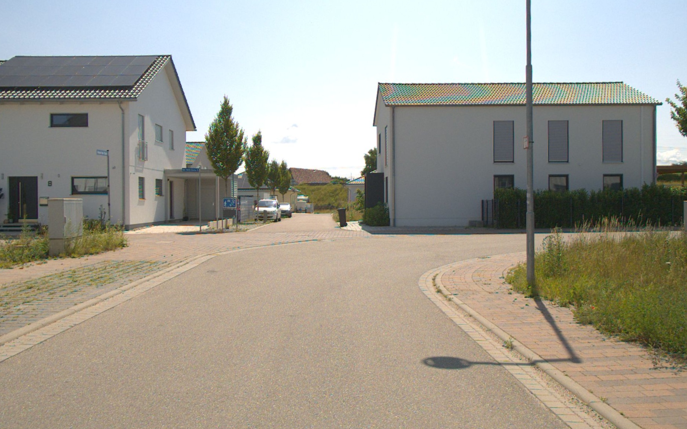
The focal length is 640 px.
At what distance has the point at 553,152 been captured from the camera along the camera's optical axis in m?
33.2

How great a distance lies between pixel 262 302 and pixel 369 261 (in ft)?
24.2

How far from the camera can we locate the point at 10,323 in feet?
25.1

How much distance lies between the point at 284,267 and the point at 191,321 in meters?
7.02

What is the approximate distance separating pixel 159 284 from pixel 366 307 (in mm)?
4214

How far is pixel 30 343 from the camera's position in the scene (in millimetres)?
6781

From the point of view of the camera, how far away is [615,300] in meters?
7.76

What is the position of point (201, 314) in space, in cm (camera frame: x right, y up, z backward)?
(-195, -131, -875)

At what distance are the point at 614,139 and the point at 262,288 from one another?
27.4 m

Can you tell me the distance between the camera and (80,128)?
99.9 ft

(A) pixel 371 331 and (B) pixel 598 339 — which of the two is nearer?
(B) pixel 598 339

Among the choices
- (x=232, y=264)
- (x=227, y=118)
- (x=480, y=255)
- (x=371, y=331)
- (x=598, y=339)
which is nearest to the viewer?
(x=598, y=339)

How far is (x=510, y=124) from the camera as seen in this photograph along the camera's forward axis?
109 feet

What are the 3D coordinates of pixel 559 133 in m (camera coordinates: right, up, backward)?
(11.18, 3.98, -32.84)

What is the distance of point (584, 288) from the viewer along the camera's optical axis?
31.8 ft

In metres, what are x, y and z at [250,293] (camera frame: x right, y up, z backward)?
(-1.56, -1.27, -10.74)

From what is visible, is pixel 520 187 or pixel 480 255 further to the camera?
pixel 520 187

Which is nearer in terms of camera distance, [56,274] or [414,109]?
[56,274]

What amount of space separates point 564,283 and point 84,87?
2688 centimetres

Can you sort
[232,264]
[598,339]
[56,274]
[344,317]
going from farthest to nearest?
[232,264] → [56,274] → [344,317] → [598,339]

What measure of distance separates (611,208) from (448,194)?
7.84 metres

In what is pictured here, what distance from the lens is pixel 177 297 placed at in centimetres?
1005

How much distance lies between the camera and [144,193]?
32970 mm
